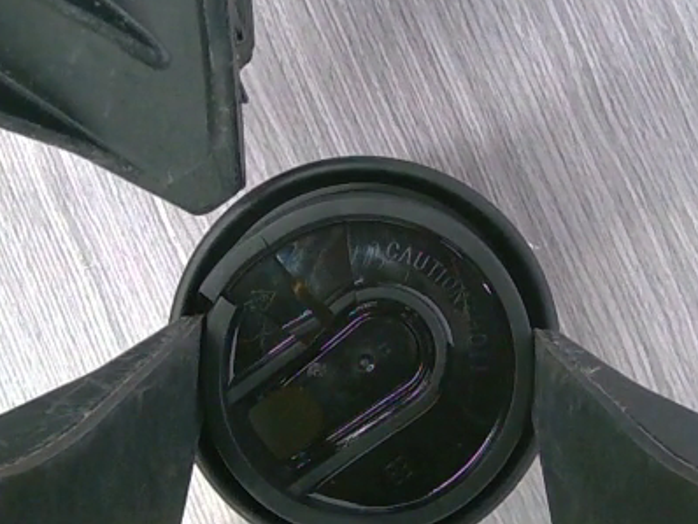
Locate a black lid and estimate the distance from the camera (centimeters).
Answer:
(358, 379), 14.6 centimeters

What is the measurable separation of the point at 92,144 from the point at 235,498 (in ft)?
0.25

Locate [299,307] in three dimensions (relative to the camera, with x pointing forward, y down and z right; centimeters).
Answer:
(14.7, 1.0, -1.0)

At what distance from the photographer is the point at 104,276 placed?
0.25m

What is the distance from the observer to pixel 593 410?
10.4 centimetres

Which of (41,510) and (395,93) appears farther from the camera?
(395,93)

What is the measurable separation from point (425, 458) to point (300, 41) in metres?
0.17

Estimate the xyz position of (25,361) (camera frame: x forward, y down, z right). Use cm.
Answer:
(25.3, 3.6, -11.7)

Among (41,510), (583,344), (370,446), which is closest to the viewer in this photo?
(41,510)

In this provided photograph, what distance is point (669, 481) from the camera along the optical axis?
0.252ft

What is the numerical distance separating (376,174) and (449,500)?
71mm

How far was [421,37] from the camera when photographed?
0.25 meters

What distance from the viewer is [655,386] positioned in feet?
0.80

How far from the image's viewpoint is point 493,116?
0.816 feet

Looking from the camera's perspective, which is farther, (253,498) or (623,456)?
(253,498)

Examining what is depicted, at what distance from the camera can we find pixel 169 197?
131 mm

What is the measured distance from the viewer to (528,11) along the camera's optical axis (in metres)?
0.25
